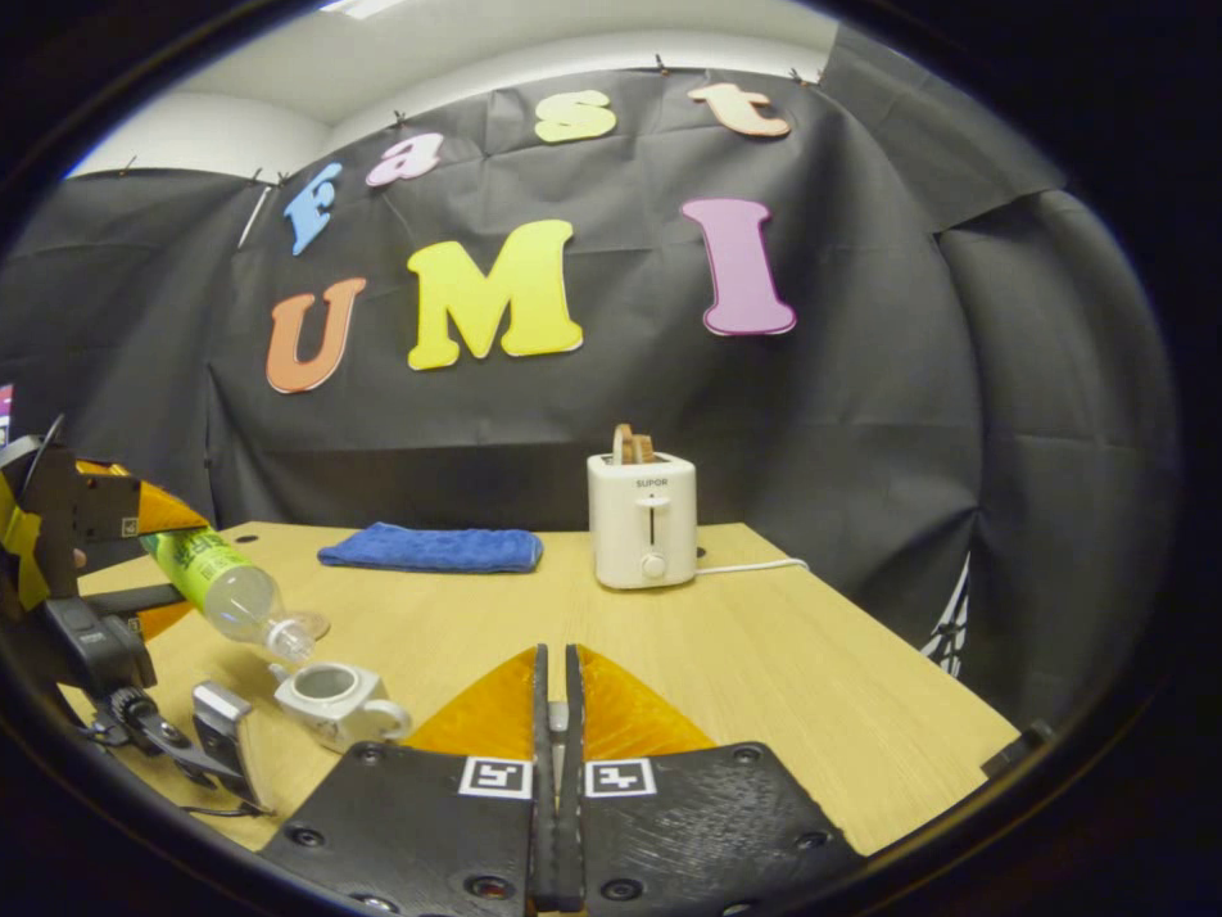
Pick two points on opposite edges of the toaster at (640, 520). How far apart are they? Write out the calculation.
Real span ≈ 12.6 cm
Opposite edges: (589, 523), (695, 518)
Span in the image = √((695 − 589)² + (523 − 518)²) = 106 px
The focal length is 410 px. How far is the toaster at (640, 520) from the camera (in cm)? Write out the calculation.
Distance from the camera = focal length × real span ÷ span in the image = 410 × 12.6 ÷ 106 = 48.7 cm
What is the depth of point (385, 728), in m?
0.180
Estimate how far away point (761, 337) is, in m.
0.584
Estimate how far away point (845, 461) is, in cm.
58.1
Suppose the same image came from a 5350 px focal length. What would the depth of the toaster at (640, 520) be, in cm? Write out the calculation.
Distance from the camera = focal length × real span ÷ span in the image = 5350 × 12.6 ÷ 106 = 635.9 cm
